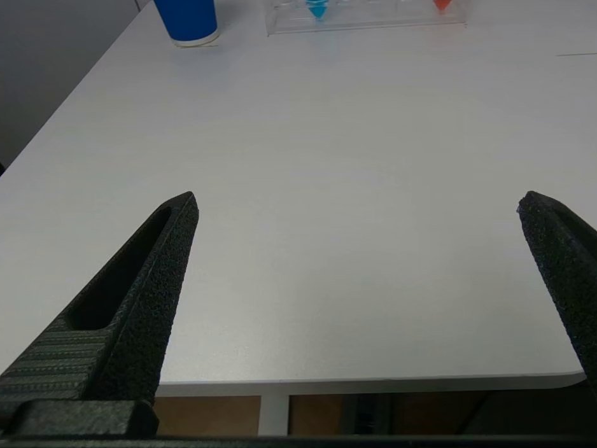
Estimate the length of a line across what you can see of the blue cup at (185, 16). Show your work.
Real span ≈ 6.0 cm
Opposite edges: (162, 19), (215, 13)
Span in the image = √((215 - 162)² + (19 - 13)²) = 53 px
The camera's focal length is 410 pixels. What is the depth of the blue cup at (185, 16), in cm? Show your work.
Distance from the camera = focal length · real span / span in the image = 410 · 6.0 / 53 = 46.4 cm
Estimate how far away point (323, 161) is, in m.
0.32
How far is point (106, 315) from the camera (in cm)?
8.2
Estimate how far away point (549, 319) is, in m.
0.22
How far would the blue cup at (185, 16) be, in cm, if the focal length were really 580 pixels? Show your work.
Distance from the camera = focal length · real span / span in the image = 580 · 6.0 / 53 = 65.7 cm
